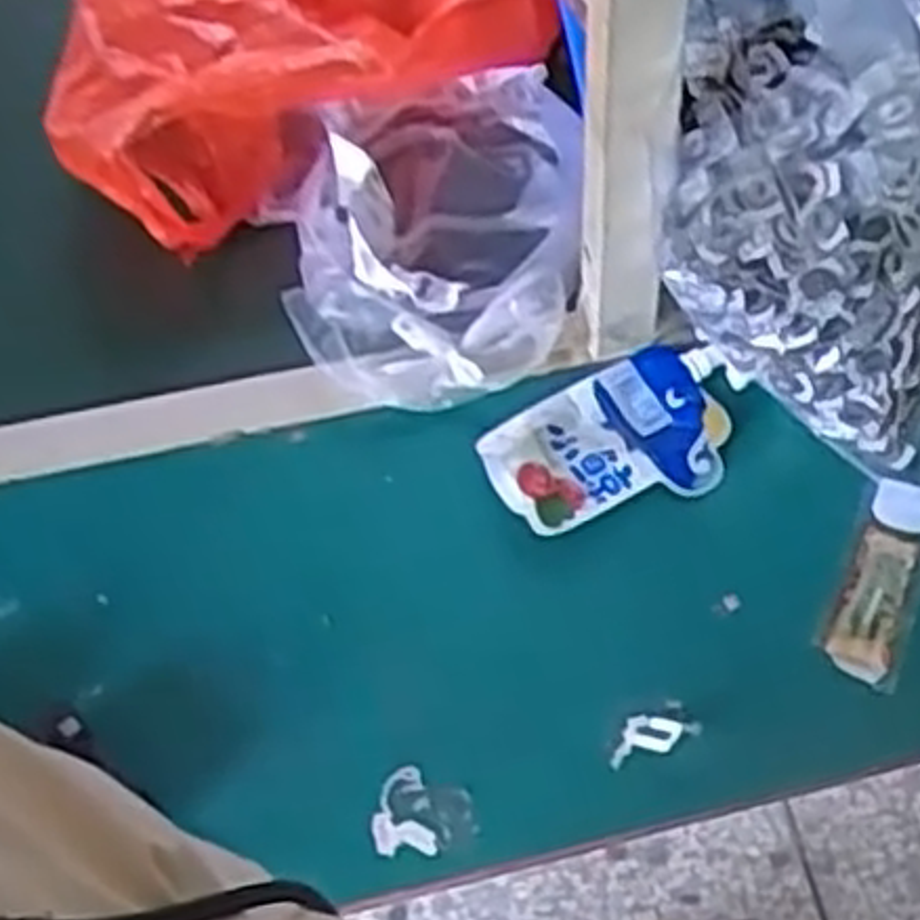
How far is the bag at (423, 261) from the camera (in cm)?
89.9
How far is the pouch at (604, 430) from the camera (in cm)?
85.0
